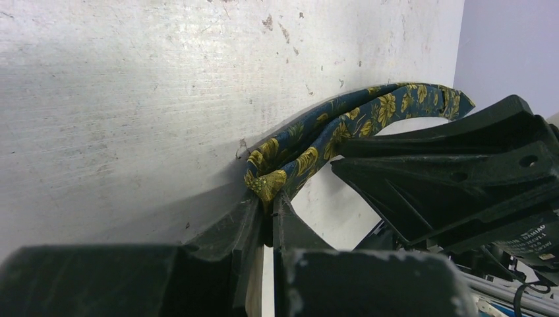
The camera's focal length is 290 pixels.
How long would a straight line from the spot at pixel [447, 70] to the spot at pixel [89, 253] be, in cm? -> 65.9
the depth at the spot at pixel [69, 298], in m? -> 0.030
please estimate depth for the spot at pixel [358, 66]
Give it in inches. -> 9.9
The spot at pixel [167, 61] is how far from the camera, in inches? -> 4.6
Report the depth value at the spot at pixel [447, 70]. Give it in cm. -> 55.5
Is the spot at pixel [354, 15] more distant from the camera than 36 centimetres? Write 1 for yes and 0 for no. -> 0
